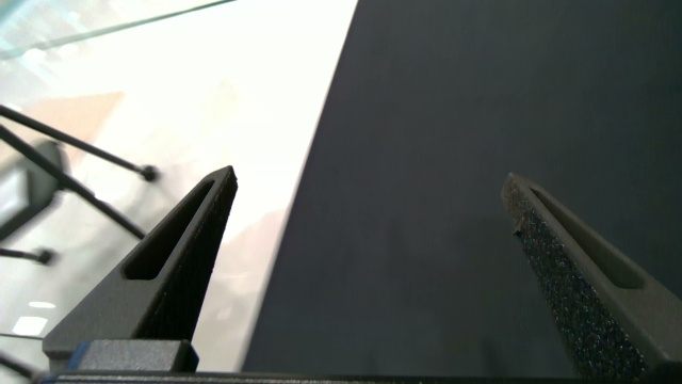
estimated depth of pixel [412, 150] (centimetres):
40.7
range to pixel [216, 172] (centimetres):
11.5
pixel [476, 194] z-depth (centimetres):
35.2
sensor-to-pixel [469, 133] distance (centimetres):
39.0
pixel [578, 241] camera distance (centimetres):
9.5
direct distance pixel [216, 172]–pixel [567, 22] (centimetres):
48.0
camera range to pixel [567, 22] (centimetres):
41.6
